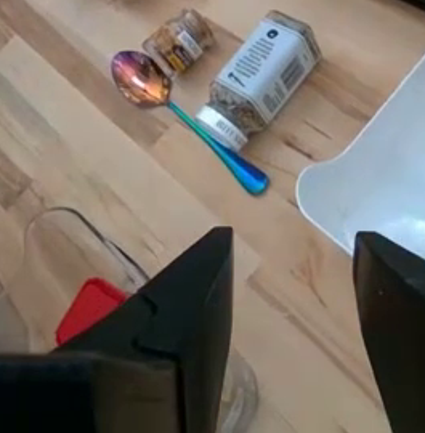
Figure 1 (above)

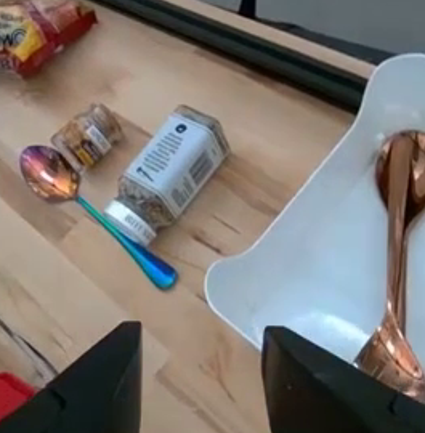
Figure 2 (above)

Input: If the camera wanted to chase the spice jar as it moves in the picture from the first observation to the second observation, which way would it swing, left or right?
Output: left
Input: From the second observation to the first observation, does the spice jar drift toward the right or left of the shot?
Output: right
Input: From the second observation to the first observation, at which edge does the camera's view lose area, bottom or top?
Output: top
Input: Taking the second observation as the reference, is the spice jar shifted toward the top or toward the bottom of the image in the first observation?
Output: toward the top
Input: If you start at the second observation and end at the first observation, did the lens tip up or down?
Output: down
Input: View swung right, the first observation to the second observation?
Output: yes
